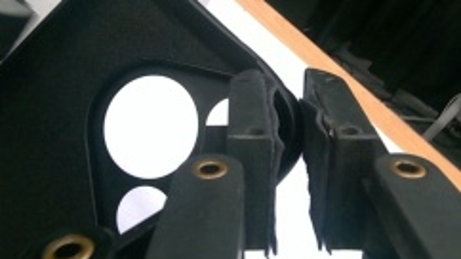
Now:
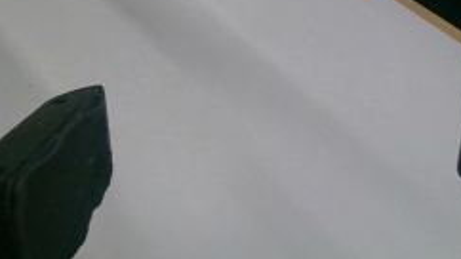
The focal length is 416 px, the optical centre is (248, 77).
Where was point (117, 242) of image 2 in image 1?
out of view
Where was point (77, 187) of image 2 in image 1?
on the gripper
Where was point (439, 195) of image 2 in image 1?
out of view
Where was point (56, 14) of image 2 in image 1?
hidden
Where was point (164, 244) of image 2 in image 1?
out of view
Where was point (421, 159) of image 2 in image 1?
out of view
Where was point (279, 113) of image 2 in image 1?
out of view
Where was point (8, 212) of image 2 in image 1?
on the gripper
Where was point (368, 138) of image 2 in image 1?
out of view
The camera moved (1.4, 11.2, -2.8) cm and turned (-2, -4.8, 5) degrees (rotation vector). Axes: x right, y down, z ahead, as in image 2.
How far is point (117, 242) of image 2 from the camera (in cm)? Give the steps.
Match in image 1: out of view, so can't triangulate
Estimated depth ≈ 16.2 cm
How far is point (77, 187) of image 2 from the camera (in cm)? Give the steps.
Match in image 1: it moves with the camera, so can't triangulate
Estimated depth ≈ 7.6 cm
